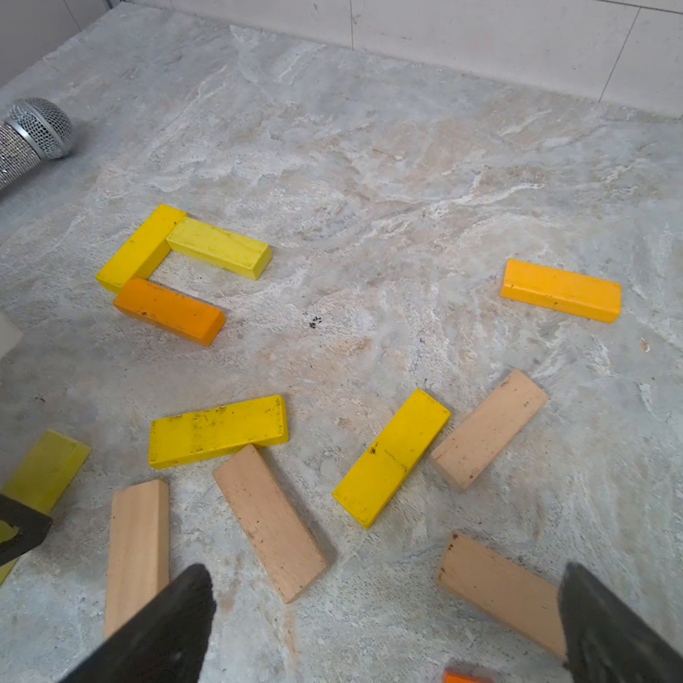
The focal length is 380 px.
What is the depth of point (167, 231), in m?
0.351
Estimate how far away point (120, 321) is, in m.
0.325
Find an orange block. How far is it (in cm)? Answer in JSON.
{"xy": [147, 302], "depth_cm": 31.4}
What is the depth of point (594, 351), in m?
0.303
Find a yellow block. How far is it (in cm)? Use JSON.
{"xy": [379, 473], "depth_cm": 24.6}
